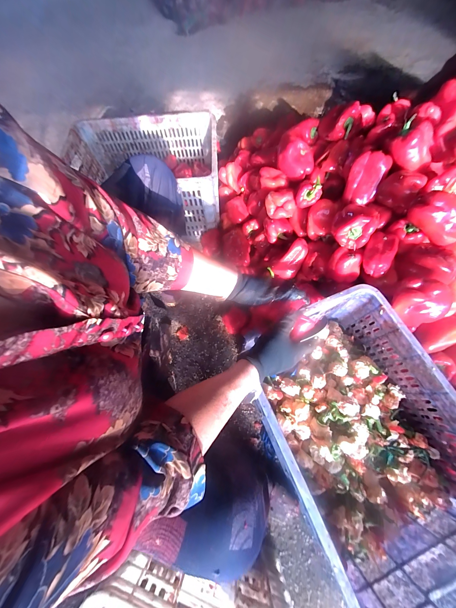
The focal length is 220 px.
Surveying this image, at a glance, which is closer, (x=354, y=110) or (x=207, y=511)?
(x=207, y=511)

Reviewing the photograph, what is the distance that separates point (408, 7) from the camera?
1.51 meters

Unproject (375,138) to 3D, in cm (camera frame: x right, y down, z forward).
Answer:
(37.5, -42.2, 55.8)

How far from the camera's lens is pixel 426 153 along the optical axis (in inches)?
19.52

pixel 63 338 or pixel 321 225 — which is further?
pixel 321 225

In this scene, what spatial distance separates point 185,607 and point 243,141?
1325 mm

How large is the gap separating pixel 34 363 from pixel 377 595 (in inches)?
26.65

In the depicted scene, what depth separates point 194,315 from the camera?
0.79m

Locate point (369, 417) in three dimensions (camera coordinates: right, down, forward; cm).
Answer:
(32.3, 26.0, 50.0)

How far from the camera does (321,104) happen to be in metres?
1.24

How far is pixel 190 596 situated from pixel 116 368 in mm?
460

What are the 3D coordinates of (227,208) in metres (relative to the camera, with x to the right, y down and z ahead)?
(-0.002, -0.351, 0.801)

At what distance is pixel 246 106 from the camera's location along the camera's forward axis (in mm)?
1219

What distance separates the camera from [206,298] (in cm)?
80.0

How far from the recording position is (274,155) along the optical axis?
2.558 feet

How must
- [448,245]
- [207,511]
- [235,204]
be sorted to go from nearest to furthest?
[207,511] → [448,245] → [235,204]

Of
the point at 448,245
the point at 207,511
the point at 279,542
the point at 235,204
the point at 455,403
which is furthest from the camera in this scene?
the point at 235,204

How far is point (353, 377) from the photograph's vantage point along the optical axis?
54.9 centimetres

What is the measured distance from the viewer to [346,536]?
495mm

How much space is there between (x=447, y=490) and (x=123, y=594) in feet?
2.25

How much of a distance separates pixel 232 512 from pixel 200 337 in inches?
21.46

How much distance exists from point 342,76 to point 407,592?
6.632 ft

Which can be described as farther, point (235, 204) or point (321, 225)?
point (235, 204)
